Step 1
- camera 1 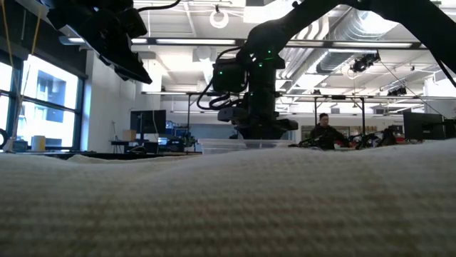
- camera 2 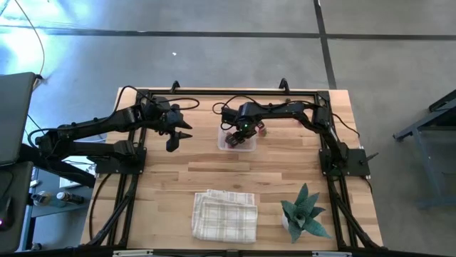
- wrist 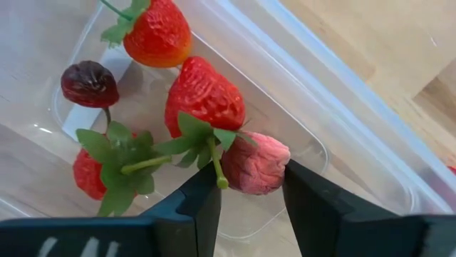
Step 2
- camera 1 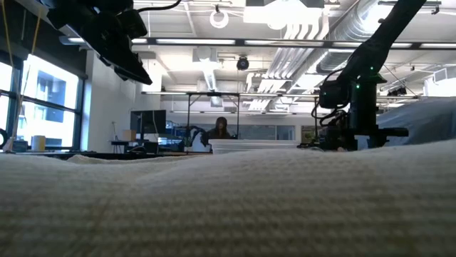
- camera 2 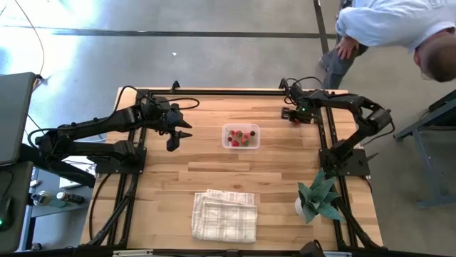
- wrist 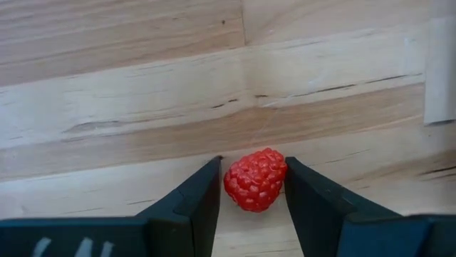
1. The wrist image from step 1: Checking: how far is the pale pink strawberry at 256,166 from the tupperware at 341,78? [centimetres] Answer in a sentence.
Going straight from the pale pink strawberry at 256,166 to the tupperware at 341,78 covers 5.6 cm.
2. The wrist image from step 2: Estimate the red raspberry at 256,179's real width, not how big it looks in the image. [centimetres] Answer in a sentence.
The red raspberry at 256,179 measures 2.8 cm across.
